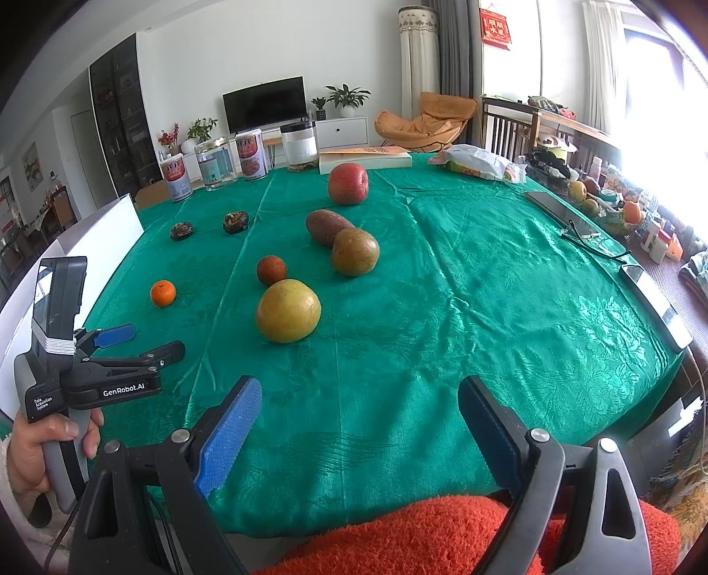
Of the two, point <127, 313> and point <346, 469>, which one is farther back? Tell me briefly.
Looks like point <127, 313>.
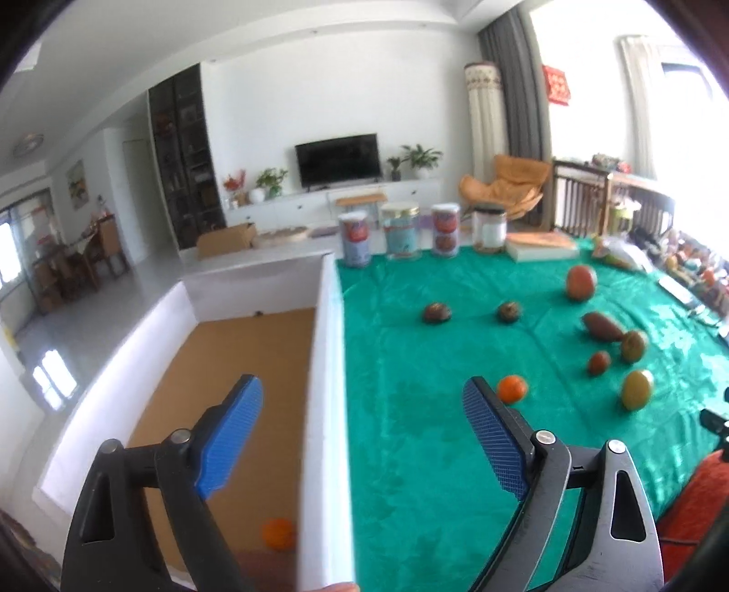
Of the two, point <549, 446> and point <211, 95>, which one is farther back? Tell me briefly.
Looks like point <211, 95>.
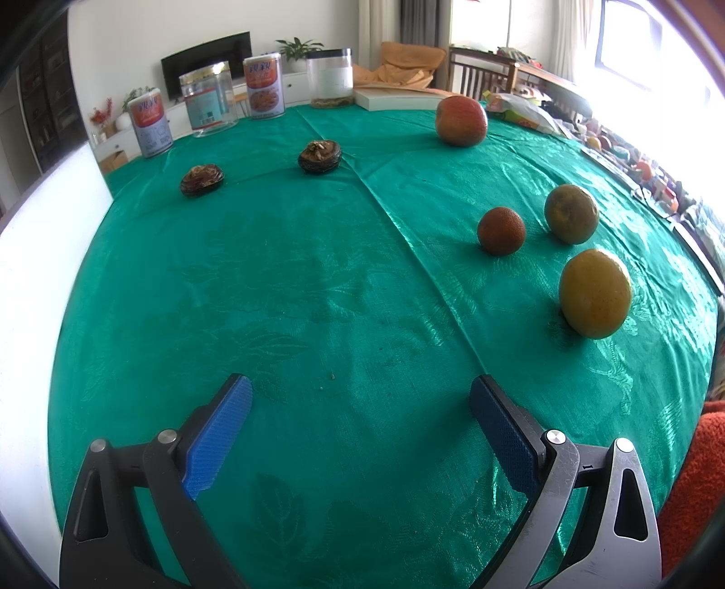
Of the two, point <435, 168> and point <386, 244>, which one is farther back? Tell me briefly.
Looks like point <435, 168>.
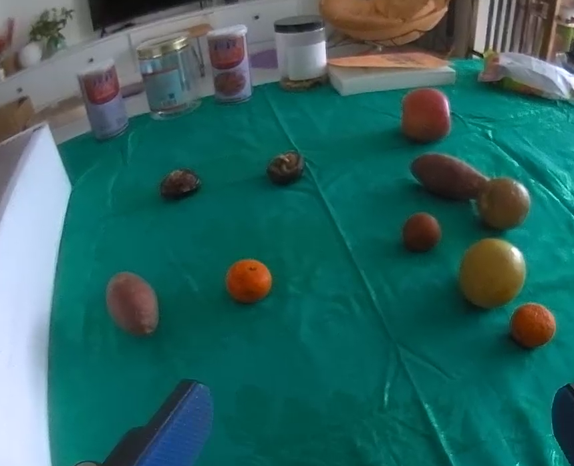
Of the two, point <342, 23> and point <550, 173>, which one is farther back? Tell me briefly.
Looks like point <342, 23>.
